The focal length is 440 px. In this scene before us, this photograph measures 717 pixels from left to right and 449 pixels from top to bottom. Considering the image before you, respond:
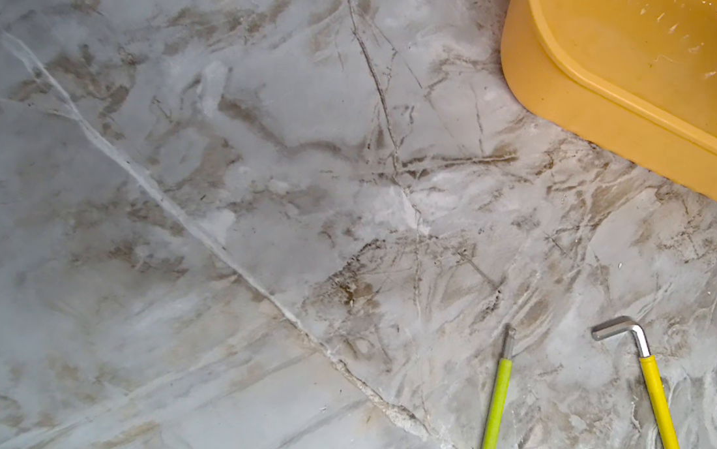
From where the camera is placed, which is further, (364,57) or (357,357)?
(364,57)

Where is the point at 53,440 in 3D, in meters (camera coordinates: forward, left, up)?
(0.230, 0.148, -0.101)

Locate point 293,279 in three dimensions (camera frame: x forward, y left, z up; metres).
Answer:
(0.256, 0.035, -0.031)

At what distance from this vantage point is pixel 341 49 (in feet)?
0.944

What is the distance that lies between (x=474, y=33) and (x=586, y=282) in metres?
0.170

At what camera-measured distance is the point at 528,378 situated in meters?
0.255

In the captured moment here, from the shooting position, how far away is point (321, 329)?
25.1 cm

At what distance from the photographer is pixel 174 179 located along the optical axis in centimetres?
26.2

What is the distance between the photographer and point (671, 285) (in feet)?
0.910

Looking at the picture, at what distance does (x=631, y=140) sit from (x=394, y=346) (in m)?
0.186

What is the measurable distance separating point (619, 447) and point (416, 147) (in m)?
0.226

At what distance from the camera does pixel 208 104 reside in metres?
0.273

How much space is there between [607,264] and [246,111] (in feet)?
0.800

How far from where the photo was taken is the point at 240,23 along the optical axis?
28.4cm

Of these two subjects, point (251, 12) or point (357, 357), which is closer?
point (357, 357)

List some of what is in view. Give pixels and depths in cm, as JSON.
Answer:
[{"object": "desktop", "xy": [146, 224], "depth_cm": 25.6}]

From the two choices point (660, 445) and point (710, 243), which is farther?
point (710, 243)

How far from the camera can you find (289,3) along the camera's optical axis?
0.290 metres
